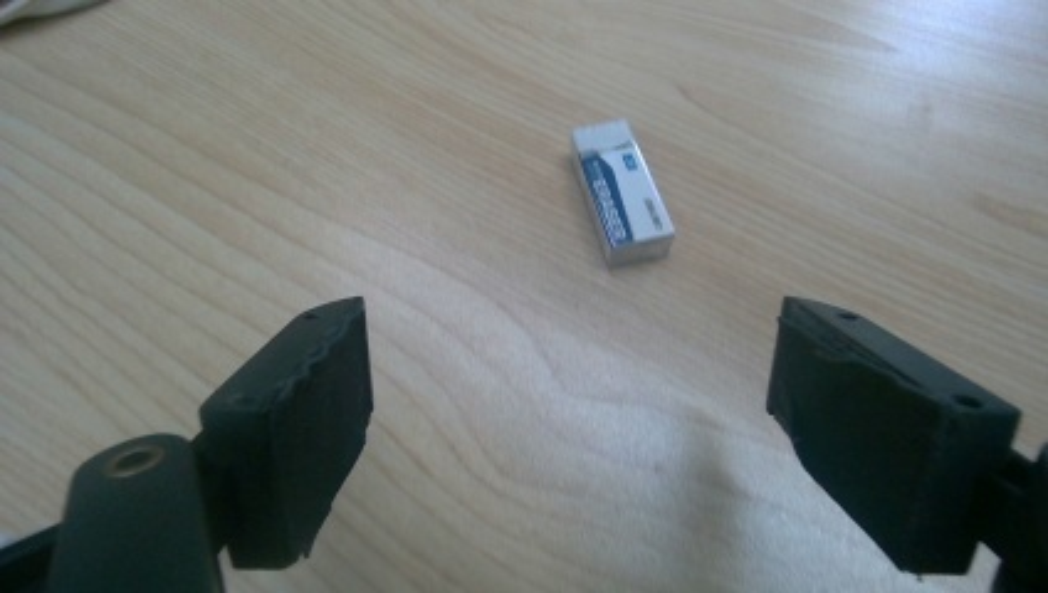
For the small eraser, the width is 1.9 cm.
Judging by eye, the small eraser is 14.7 cm from the camera.
